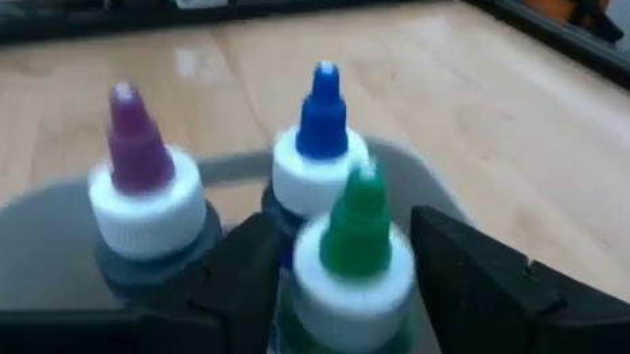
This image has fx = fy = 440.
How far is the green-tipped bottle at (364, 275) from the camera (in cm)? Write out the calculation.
True span ≈ 2.5 cm
Edge pixels: (294, 275), (413, 275)
Apparent span = 413 − 294 = 119 px
Depth = focal length × true span ÷ apparent span = 440 × 2.5 ÷ 119 = 9.2 cm
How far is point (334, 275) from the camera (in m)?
0.089
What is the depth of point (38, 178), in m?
0.253
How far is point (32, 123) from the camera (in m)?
0.294
